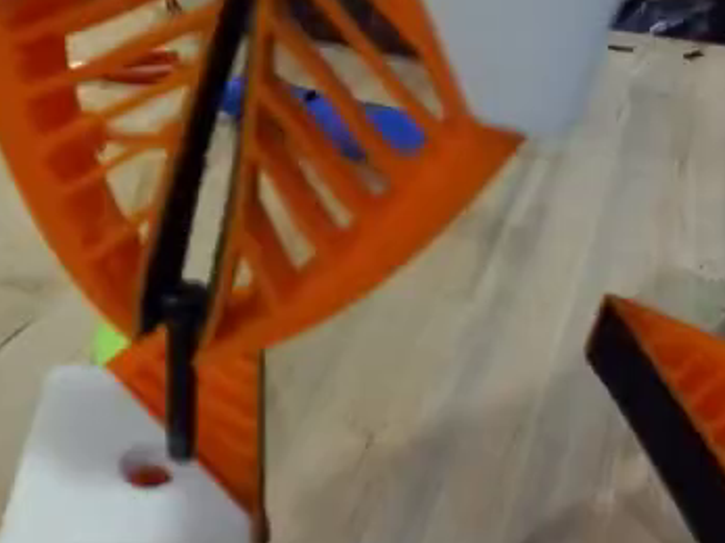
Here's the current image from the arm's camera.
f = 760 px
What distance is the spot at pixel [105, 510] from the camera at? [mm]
That's 98 mm.
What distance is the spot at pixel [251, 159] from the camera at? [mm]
That's 125 mm.
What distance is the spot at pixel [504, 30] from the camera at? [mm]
That's 110 mm.
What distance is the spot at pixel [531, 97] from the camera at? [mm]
That's 113 mm.
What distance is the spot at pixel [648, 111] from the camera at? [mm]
That's 734 mm.
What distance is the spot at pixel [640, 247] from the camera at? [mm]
That's 548 mm.
